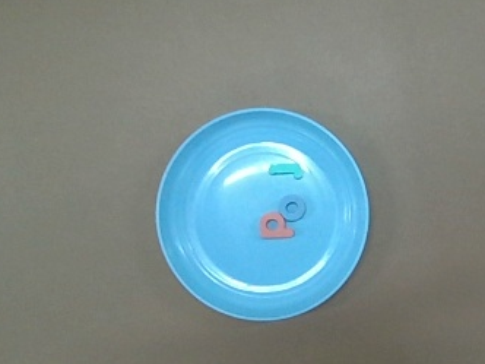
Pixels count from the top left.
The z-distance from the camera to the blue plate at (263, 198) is 54.1 cm.
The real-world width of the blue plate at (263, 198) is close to 19.7 cm.
